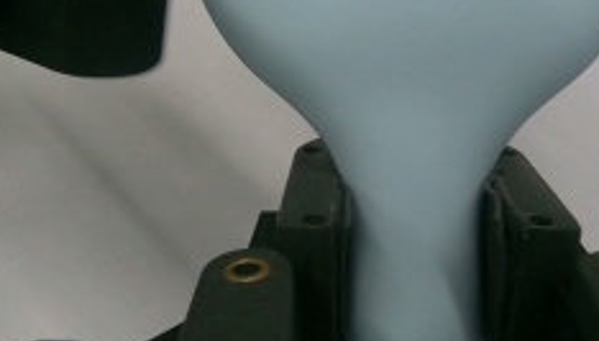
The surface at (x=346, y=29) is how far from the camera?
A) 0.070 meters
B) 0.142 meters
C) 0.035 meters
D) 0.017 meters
A) 0.070 meters
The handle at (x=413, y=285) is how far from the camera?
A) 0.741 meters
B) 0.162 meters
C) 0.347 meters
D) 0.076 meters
D) 0.076 meters
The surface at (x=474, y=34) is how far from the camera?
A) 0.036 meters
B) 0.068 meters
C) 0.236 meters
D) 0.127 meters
B) 0.068 meters
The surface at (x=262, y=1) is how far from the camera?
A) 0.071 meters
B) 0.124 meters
A) 0.071 meters
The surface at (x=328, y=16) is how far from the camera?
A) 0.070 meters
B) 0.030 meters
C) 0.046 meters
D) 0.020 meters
A) 0.070 meters
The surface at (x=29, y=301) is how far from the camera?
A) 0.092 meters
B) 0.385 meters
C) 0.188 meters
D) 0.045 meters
C) 0.188 meters
